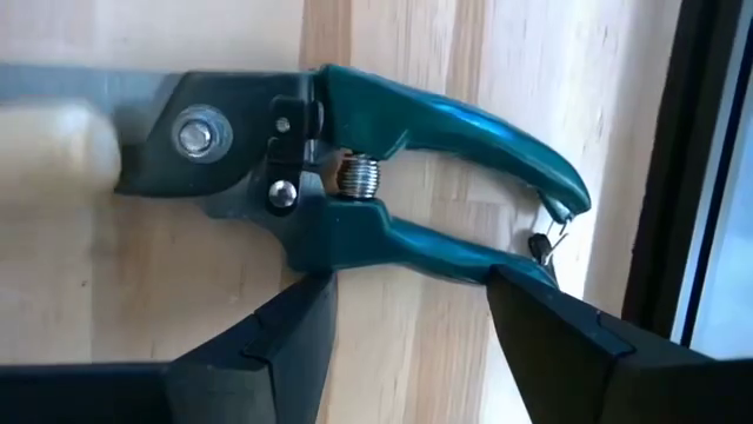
Q: fingers -> the pale wooden tool handle: lateral, vertical, depth?
A: 7.6 cm to the left, 4.3 cm up, 1.9 cm back
